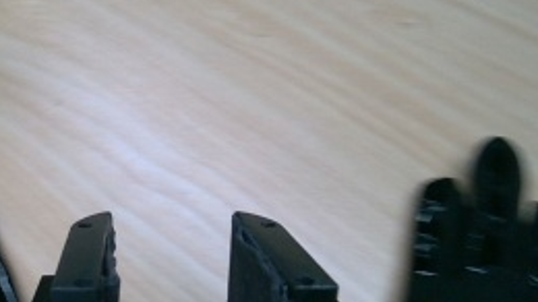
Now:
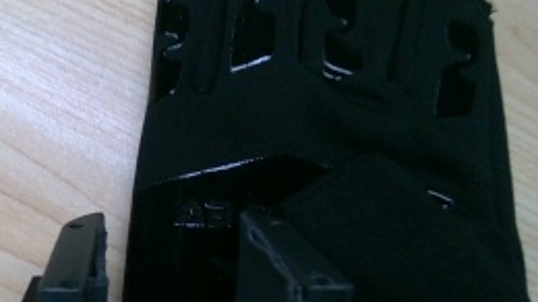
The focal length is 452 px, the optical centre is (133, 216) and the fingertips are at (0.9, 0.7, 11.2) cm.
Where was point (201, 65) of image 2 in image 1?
[447, 261]
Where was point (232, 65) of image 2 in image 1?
[473, 266]
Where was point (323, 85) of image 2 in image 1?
out of view
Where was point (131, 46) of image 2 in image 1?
[389, 233]
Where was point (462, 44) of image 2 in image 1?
out of view
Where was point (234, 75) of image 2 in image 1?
[474, 273]
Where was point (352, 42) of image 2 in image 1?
out of view
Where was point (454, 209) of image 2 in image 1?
out of view
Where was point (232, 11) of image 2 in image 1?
[473, 233]
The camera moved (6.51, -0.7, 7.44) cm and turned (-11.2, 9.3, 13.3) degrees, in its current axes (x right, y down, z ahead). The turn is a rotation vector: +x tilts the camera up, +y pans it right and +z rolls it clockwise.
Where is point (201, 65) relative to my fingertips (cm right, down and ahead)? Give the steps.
In image 1: (447, 261)
Lens distortion: small
Without the rotation = (447, 261) rotated by (11.2, -9.3, -13.3) degrees = (344, 113)
Disparity in x = 344 - 201 = 143 px
Pixels from centre = 344 - 133 = 211 px
Depth = (focal length × move right - pixels from centre × move ahead) / disparity = (452 × 6.51 - 211 × 7.44) / 143 = (2942.52 - 1569.84) / 143 = 1372.68 / 143 = 9.6 cm
Right of the camera = (x - centre x) × depth / focal length = (201 - 133) × 9.6 / 452 = 1.4 cm
Down from the camera = (y - centre y) × depth / focal length = (65 - 216) × 9.6 / 452 = -3.2 cm
From the fingertips = (right, down, depth) - fingertips = (1.4, -3.2, 9.6) - (0.9, 0.7, 11.2) = (0.5, -3.9, -1.6) cm
If I closed now, would that point be between the fingertips? no
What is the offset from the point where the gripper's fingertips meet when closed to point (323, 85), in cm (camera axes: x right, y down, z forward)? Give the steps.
In image 1: out of view, so can't triangulate
Depth by eye ≈ 10.3 cm
Right of the camera = (x - centre x) × depth / focal length = (323 - 133) × 10.3 / 452 = 4.3 cm
Down from the camera = (y - centre y) × depth / focal length = (85 - 216) × 10.3 / 452 = -3.0 cm
From the fingertips = (right, down, depth) - fingertips = (4.3, -3.0, 10.3) - (0.9, 0.7, 11.2) = (3.4, -3.7, -0.9) cm
If I closed now, would that point be between the fingertips? no
